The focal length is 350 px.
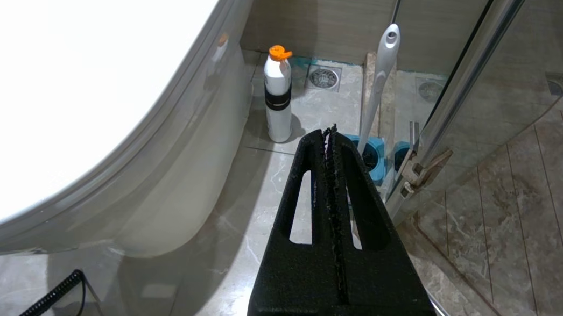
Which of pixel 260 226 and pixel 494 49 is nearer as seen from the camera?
pixel 494 49

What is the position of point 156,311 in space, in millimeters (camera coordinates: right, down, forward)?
(-217, 267, 609)

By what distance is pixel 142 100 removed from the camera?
379 mm

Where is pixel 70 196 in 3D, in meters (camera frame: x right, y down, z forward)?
(-0.195, 0.036, 0.327)

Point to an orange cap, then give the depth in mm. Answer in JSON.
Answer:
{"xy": [277, 52], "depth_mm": 613}

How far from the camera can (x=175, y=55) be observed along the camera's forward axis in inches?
16.67

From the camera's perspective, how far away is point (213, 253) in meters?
0.660

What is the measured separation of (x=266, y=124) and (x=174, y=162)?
0.368m

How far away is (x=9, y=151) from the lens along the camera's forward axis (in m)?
0.388

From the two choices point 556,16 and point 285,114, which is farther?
point 285,114

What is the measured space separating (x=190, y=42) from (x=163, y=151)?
0.449 ft

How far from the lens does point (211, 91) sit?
483 mm

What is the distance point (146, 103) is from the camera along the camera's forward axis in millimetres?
380

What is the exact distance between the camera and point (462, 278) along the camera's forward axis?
1.961ft

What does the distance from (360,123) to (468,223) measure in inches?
12.41

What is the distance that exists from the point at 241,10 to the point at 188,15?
80 millimetres

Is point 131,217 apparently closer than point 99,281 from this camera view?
Yes

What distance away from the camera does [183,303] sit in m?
0.616
